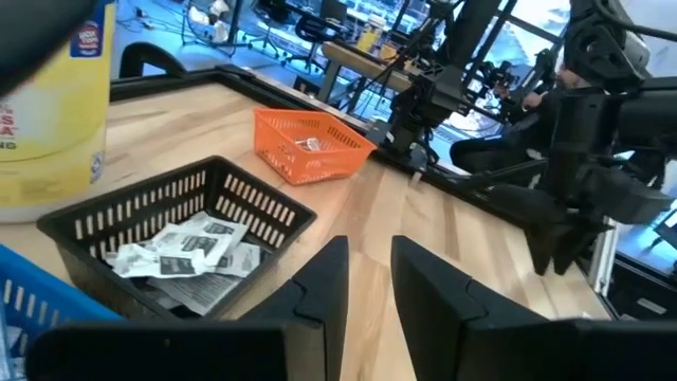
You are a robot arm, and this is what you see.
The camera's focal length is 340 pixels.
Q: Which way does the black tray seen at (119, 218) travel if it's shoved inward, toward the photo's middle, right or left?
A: right
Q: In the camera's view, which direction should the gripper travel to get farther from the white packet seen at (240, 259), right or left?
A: right
